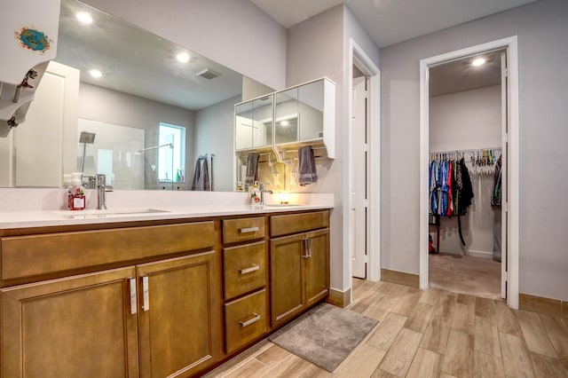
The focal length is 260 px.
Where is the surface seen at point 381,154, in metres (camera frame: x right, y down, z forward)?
(1.13, -0.40, 2.99)

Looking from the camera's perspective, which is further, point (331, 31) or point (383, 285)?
point (383, 285)

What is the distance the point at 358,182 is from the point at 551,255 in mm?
1737

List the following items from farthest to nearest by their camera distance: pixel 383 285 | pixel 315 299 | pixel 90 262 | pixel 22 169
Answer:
pixel 383 285 > pixel 315 299 > pixel 22 169 > pixel 90 262

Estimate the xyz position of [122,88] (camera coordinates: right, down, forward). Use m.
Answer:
(-0.98, -0.61, 1.55)

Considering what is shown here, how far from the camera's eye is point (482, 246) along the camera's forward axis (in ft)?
13.5

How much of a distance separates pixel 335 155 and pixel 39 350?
83.5 inches

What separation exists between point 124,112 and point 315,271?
1.75 m

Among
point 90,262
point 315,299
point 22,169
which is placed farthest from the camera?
point 315,299

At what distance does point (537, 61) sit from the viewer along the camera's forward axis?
2.21 m

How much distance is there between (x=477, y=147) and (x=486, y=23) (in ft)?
7.51

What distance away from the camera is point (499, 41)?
7.73 feet

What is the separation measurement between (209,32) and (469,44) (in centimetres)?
245

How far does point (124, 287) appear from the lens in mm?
1027

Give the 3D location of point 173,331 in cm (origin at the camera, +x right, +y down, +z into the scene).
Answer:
(-50, 64, 116)

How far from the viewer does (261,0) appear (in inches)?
88.7

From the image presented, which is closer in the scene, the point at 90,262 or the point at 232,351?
the point at 90,262

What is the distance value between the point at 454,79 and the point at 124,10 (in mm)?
4164

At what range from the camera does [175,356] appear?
1166 millimetres

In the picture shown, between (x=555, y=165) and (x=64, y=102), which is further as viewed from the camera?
(x=555, y=165)

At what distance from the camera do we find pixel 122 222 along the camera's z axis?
3.34 feet

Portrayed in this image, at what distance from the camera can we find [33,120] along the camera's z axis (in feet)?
4.08

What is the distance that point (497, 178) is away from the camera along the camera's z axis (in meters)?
3.88
